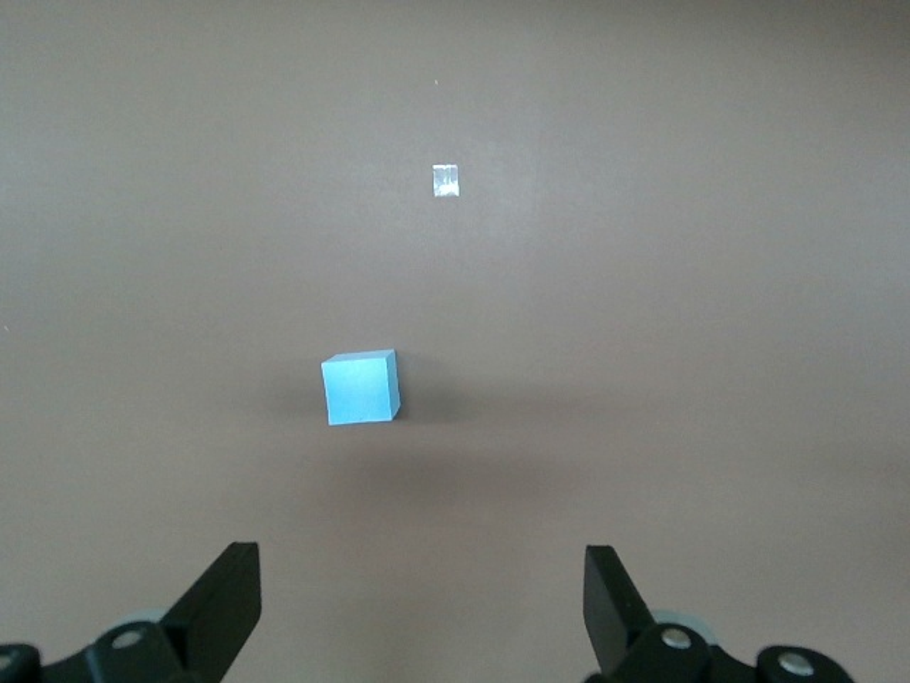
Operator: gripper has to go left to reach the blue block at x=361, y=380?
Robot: Yes
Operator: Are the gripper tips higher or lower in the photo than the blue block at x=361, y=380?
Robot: Lower
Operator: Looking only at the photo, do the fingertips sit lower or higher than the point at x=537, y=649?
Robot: Higher
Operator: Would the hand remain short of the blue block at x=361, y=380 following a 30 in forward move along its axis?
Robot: No
